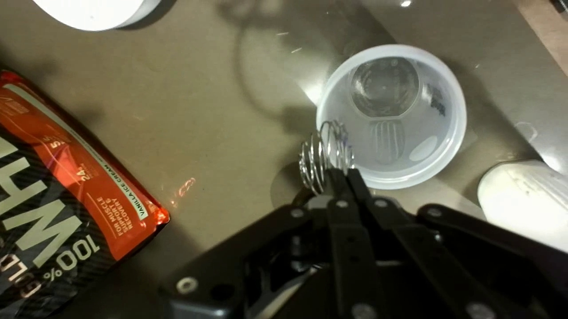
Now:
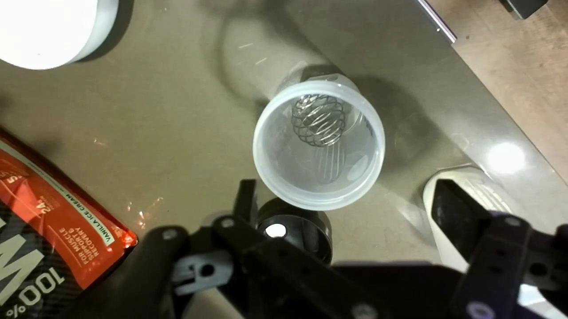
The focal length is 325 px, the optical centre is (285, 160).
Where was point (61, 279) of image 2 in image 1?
[96, 247]
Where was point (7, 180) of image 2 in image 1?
[50, 145]
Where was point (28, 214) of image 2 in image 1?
[68, 180]
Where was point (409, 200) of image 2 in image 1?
[462, 193]
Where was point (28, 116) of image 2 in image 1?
[72, 84]
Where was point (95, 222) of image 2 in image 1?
[130, 195]
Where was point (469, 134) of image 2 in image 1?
[538, 123]
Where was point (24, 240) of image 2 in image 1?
[63, 205]
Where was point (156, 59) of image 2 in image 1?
[204, 30]
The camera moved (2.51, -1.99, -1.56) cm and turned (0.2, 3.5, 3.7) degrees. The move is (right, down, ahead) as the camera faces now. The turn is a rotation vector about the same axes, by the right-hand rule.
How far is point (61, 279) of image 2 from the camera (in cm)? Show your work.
Match in image 1: (96, 247)
Lens distortion: small
With the camera's turn undone = (96, 247) rotated by (-0.2, -3.5, -3.7) degrees = (75, 265)
Disparity in x = 75 − 61 = 14 px
Pixels from centre = 75 − 285 = -210 px
Depth = (focal length × move right − pixels from centre × move ahead) ÷ disparity = (325 × 2.51 − (-210) × (-1.56)) ÷ 14 = (815.75 − 327.6) ÷ 14 = 488.15 ÷ 14 = 34.9 cm
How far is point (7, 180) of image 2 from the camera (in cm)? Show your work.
Match in image 1: (50, 145)
Lens distortion: small
With the camera's turn undone = (50, 145) rotated by (-0.2, -3.5, -3.7) degrees = (18, 162)
Disparity in y = 162 − 180 = -18 px
Pixels from centre = 162 − 160 = 2 px
Depth = (focal length × move down − pixels from centre × move ahead) ÷ disparity = (325 × (-1.99) − 2 × (-1.56)) ÷ (-18) = (-646.75 − (-3.12)) ÷ (-18) = -643.63 ÷ (-18) = 35.8 cm
